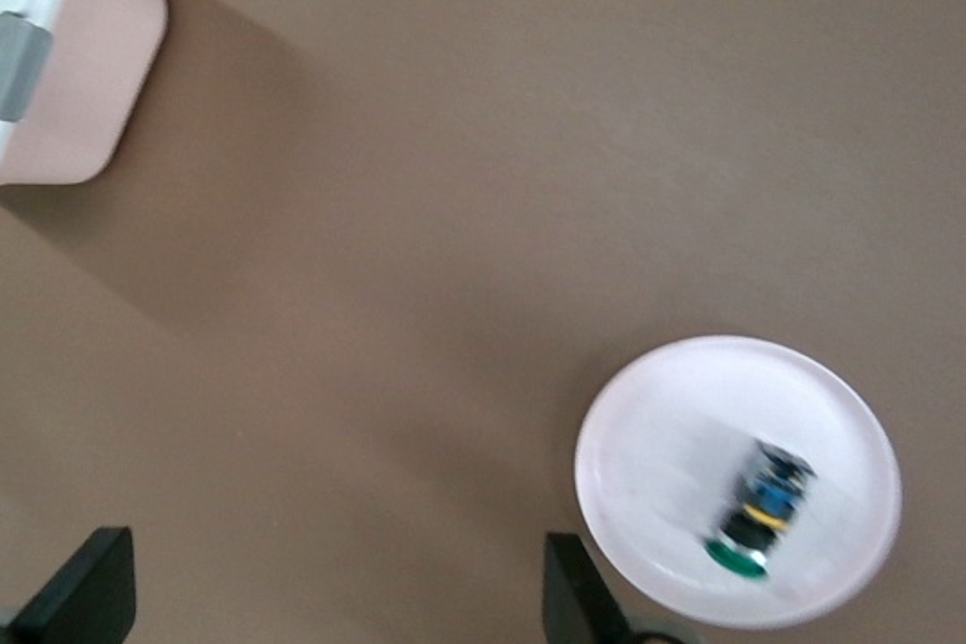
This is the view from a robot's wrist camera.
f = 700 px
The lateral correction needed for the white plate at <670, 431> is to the right.
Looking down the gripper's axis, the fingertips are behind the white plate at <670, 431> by 29.0 centimetres.
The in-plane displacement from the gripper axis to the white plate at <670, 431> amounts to 19.8 centimetres right and 6.5 centimetres down.
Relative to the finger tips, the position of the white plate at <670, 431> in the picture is higher.
